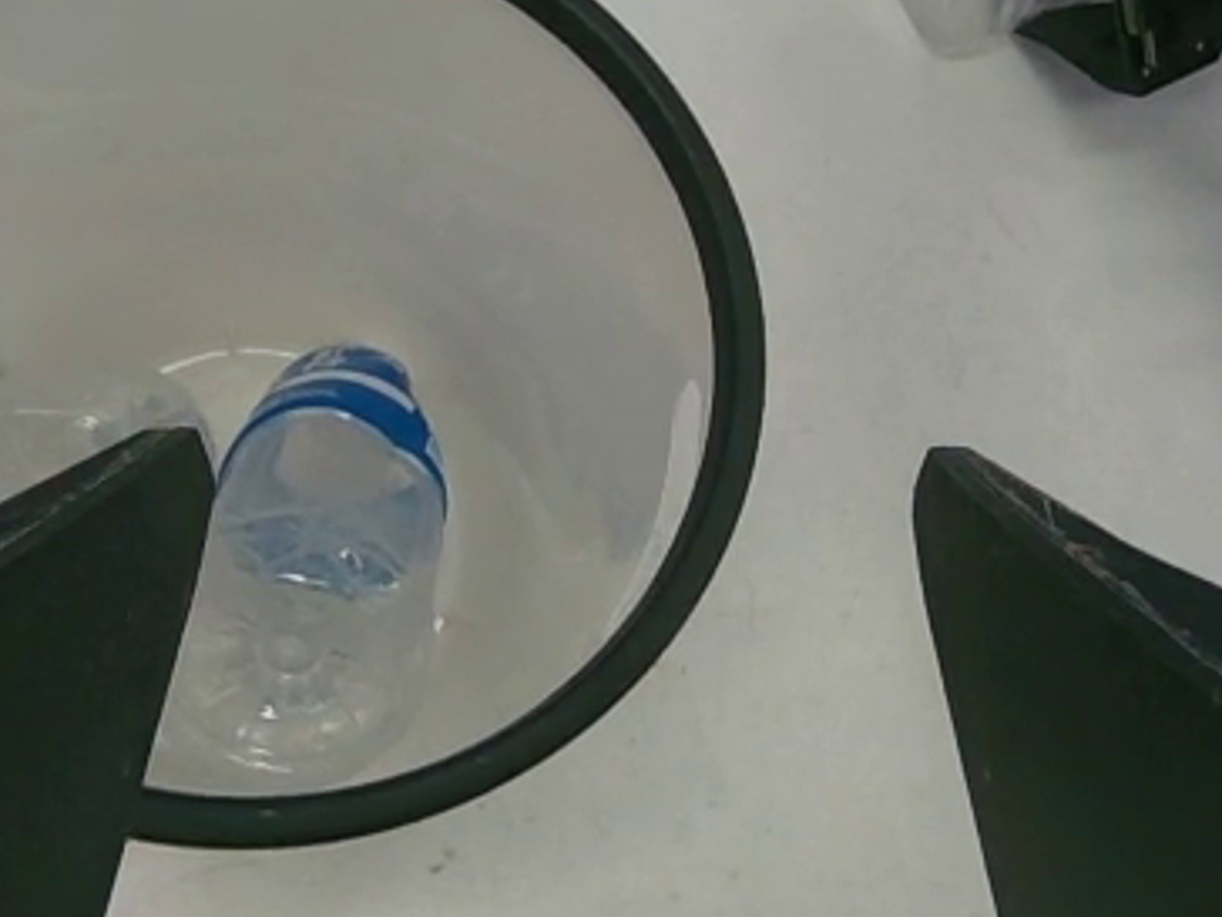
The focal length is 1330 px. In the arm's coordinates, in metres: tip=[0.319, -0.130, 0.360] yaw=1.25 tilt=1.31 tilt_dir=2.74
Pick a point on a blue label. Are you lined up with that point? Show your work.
Blue label: at (347, 394)
Going straight down, the gripper lands at: (313, 750)
Gap right in the image ≈ -0.008 m, ignoring height (the point only appears right of the landing spot because of the viewpoint)
Gap up in the image ≈ 0.088 m
Image right, in the arm's axes = (cos(yaw), sin(yaw)) = (cos(1.25), sin(1.25)) = (0.315, 0.949)
Image up, in the arm's axes = (-sin(yaw), cos(yaw)) = (-0.949, 0.315)
Move = gap right × image right + gap up × image up = -0.008 × (0.315, 0.949) + 0.088 × (-0.949, 0.315) = (-0.086, 0.020) m
New position = tip + move = (0.319, -0.130) + (-0.086, 0.020) = (0.233, -0.110) m
Distance to move = √((-0.086)² + 0.020²) = 0.088 m
Lined up (within 0.02 m)? 0.088 ≥ 0.02, so no
